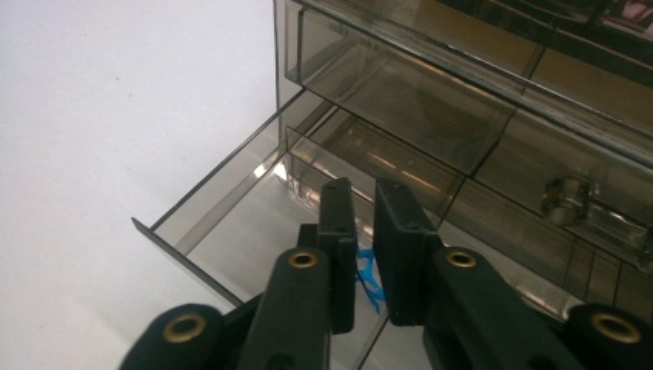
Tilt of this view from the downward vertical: 35 degrees
